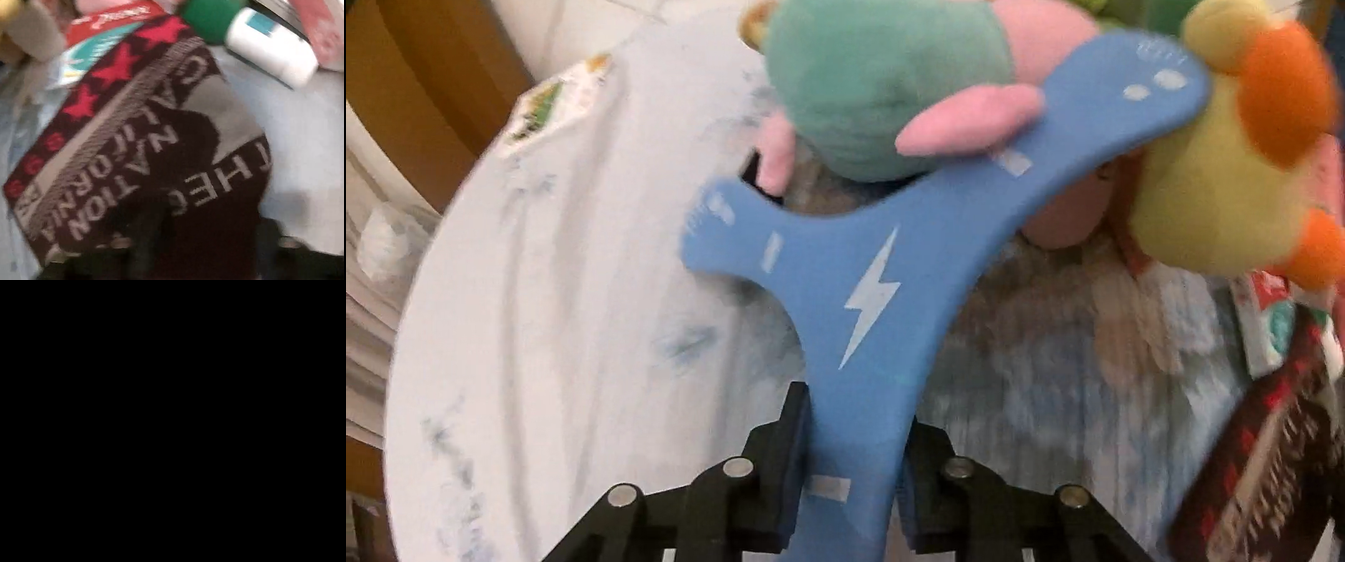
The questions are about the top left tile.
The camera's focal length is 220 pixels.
Input: Camera distance of the spot at pixel x=109, y=157? Tell me briefly.
Output: Roughly 12 centimetres from the viewpoint.
Input: Camera distance of the spot at pixel x=61, y=152? Tell me briefly.
Output: Roughly 13 centimetres from the viewpoint.
Input: Camera distance of the spot at pixel x=36, y=256? Tell me briefly.
Output: Roughly 12 centimetres from the viewpoint.
Input: Camera distance of the spot at pixel x=80, y=237? Tell me briefly.
Output: Roughly 11 centimetres from the viewpoint.
Input: Camera distance of the spot at pixel x=265, y=232? Tell me briefly.
Output: Roughly 8 centimetres from the viewpoint.
Input: Camera distance of the spot at pixel x=86, y=246? Tell me briefly.
Output: Roughly 11 centimetres from the viewpoint.
Input: Kindly provide the distance between the spot at pixel x=57, y=228 and the spot at pixel x=109, y=157. Tell me briefly.
Output: About 6 centimetres, straight-line.
Input: I'd like the distance from the camera to the spot at pixel x=57, y=228. Tell me briefly.
Output: Roughly 12 centimetres.
